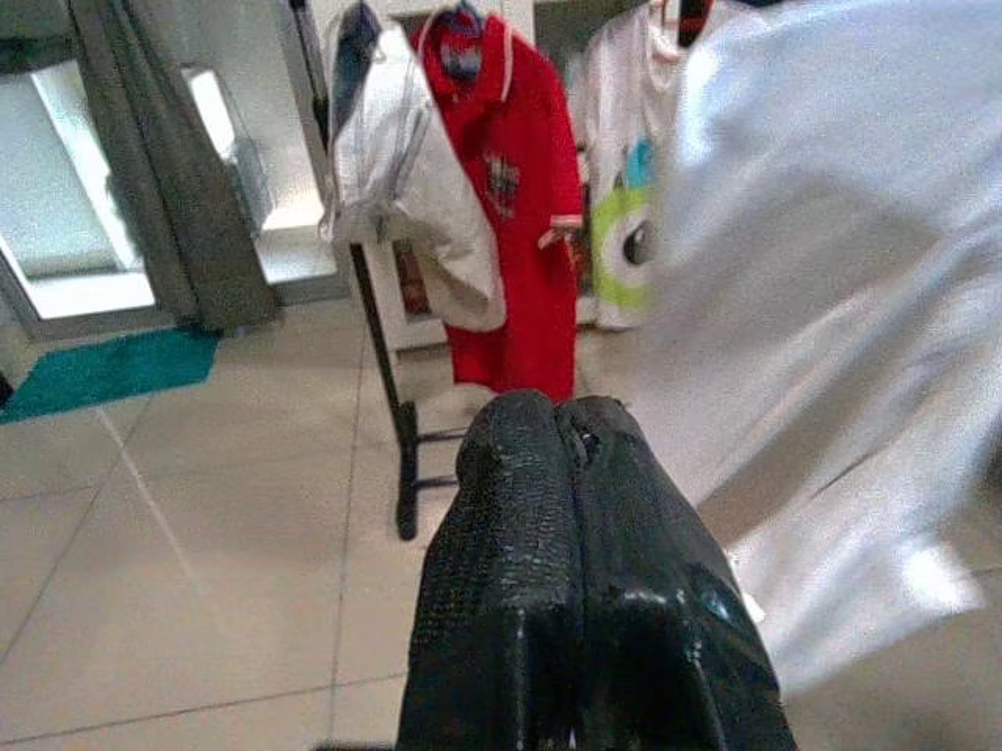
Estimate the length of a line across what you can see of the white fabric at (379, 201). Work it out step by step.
Actual size ≈ 21.0 cm
Edges: (321, 227), (460, 167)
Apparent size = √((460 - 321)² + (227 - 167)²) = 151 px
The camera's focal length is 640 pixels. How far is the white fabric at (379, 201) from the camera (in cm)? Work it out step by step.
Depth = focal length · actual size / apparent size = 640 · 21.0 / 151 = 89.0 cm
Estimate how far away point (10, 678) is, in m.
0.94
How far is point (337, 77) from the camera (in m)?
0.83
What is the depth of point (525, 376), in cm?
106.4
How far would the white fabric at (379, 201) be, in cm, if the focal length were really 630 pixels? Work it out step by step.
Depth = focal length · actual size / apparent size = 630 · 21.0 / 151 = 87.6 cm
